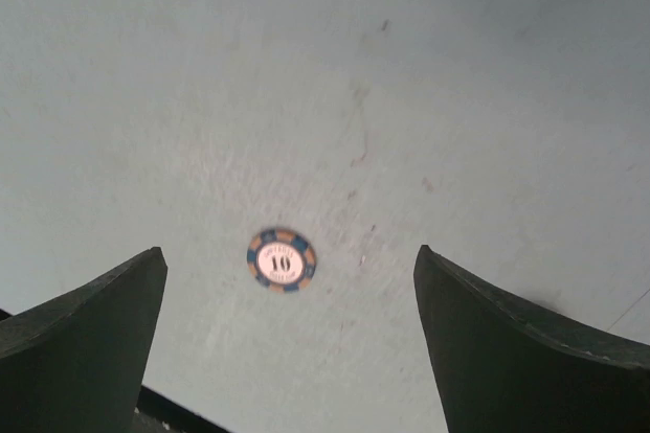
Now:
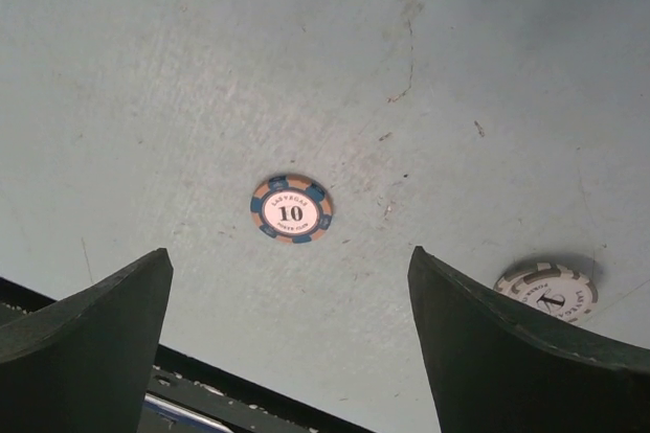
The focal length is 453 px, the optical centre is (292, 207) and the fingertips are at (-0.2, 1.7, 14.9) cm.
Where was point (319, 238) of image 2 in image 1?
[306, 287]
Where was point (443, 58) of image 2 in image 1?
[389, 129]
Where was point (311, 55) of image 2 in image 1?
[288, 130]
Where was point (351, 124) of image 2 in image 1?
[324, 185]
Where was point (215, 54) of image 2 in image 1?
[217, 131]
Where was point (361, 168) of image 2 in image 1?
[336, 222]
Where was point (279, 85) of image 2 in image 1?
[266, 154]
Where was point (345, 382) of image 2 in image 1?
out of view
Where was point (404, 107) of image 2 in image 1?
[364, 169]
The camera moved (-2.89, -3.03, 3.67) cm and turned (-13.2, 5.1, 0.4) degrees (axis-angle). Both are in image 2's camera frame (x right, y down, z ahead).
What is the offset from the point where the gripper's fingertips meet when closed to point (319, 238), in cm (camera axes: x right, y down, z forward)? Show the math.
Same point in image 1: (306, 287)
Lens distortion: small
Without the rotation = (306, 287) rotated by (13.2, -5.1, -0.4) degrees = (266, 182)
Disparity in y = 182 - 238 = -56 px
Pixels from centre = 182 - 207 = -25 px
Depth = (focal length · move down - pixels from centre · move ahead) / disparity = (453 · (-3.03) - (-25) · 3.67) / (-56) = (-1372.59 - (-91.75)) / (-56) = -1280.84 / (-56) = 22.9 cm
Right of the camera = (x - centre x) · depth / focal length = (319 - 292) · 22.9 / 453 = 1.4 cm
Down from the camera = (y - centre y) · depth / focal length = (238 - 207) · 22.9 / 453 = 1.6 cm
Offset = (right, down, depth) - fingertips = (1.4, 1.6, 22.9) - (-0.2, 1.7, 14.9) = (1.6, -0.1, 8.0) cm
Is that point where the fingertips would close? no
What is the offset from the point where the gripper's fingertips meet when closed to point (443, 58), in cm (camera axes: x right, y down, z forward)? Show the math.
Same point in image 1: (389, 129)
Lens distortion: small
Without the rotation = (389, 129) rotated by (13.2, -5.1, -0.4) degrees = (352, 17)
Disparity in x = 352 - 443 = -91 px
Pixels from centre = 352 - 292 = 60 px
Depth = (focal length · move right - pixels from centre · move ahead) / disparity = (453 · (-2.89) - 60 · 3.67) / (-91) = (-1309.17 - 220.2) / (-91) = -1529.37 / (-91) = 16.8 cm
Right of the camera = (x - centre x) · depth / focal length = (443 - 292) · 16.8 / 453 = 5.6 cm
Down from the camera = (y - centre y) · depth / focal length = (58 - 207) · 16.8 / 453 = -5.5 cm
Offset = (right, down, depth) - fingertips = (5.6, -5.5, 16.8) - (-0.2, 1.7, 14.9) = (5.8, -7.2, 1.9) cm
Is that point where the fingertips would close? no
